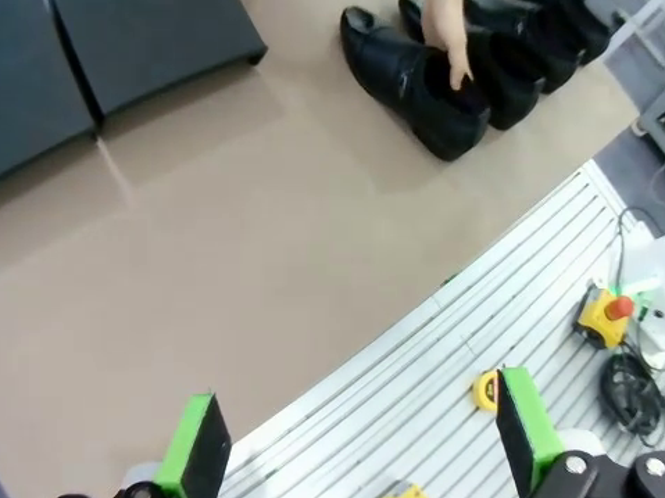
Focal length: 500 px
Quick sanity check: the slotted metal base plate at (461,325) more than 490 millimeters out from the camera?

yes

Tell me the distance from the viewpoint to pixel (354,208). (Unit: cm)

60.4

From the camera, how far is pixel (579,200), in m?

0.917

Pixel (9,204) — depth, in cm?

48.0

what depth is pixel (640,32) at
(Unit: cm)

254.6

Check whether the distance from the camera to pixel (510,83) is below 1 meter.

yes

